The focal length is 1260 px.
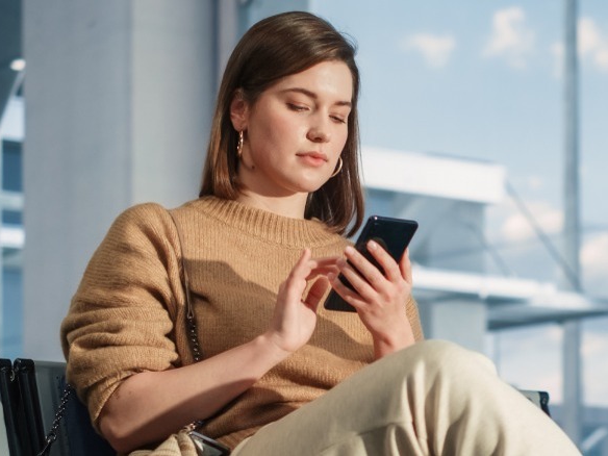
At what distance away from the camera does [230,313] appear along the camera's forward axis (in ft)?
6.76

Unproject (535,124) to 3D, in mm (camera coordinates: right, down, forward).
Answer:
(798, -357, 4324)

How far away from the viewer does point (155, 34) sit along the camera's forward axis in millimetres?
5253

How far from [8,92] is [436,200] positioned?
227 centimetres

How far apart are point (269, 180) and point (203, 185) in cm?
13

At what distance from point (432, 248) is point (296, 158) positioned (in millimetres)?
2498

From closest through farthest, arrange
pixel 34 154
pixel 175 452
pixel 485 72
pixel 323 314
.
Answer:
pixel 175 452 < pixel 323 314 < pixel 485 72 < pixel 34 154

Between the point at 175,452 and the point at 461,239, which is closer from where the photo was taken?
the point at 175,452

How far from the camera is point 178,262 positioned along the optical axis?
209 centimetres

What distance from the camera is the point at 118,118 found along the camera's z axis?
5188 millimetres

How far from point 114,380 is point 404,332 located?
48cm

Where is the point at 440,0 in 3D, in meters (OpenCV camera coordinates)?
(0.50, -0.84, 4.63)

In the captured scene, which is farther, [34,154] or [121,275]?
[34,154]

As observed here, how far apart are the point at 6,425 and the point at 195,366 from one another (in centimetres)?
34

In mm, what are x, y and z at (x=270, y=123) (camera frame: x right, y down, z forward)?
(-59, -181, 2178)

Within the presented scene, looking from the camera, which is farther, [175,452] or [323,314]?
[323,314]

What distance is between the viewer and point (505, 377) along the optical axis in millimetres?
4282

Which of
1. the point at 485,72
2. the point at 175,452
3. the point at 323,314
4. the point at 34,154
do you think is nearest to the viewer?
the point at 175,452

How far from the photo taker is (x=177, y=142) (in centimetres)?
527

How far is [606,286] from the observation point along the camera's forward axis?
4119mm

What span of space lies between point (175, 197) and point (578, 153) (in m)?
1.79

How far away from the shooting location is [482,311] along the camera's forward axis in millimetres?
4494

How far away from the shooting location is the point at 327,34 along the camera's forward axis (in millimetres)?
2203
